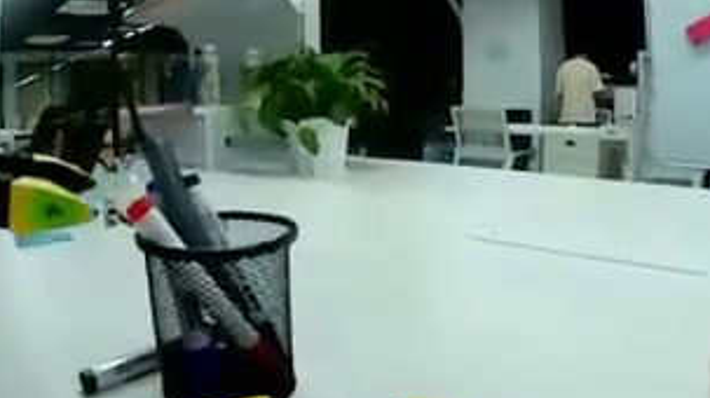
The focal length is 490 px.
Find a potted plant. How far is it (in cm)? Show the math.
Position in the image: (305, 94)
Opposite edges: (280, 133), (366, 58)
Size in the image = √((366 − 280)² + (133 − 58)²) = 114 px
Physical size ≈ 27.4 cm
Distance from the camera = focal length × physical size / size in the image = 490 × 27.4 / 114 = 117.8 cm
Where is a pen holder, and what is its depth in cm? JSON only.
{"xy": [223, 317], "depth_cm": 23.1}
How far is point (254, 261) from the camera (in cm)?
23.0
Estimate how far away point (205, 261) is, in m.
0.221
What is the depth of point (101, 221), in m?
0.698
